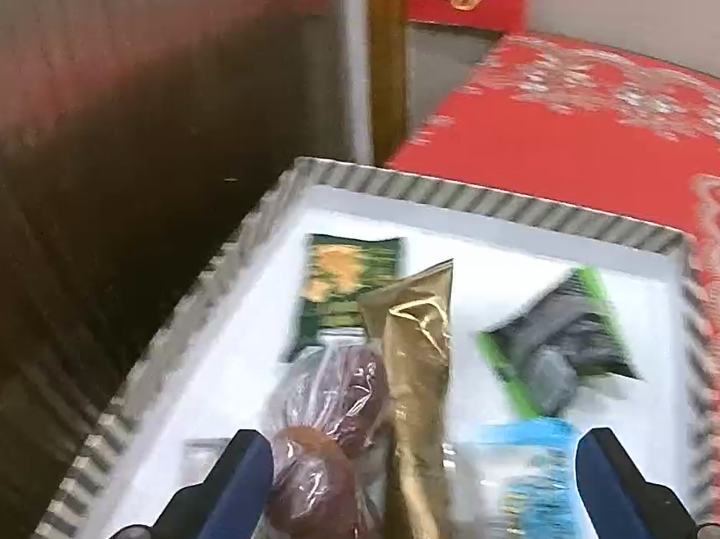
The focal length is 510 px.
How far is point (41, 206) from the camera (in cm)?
28.9
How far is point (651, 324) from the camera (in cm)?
24.8
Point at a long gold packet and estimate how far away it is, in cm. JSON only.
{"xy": [419, 503], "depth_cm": 15.1}
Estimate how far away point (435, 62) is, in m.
0.71
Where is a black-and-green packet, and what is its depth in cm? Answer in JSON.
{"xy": [558, 347], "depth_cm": 20.0}
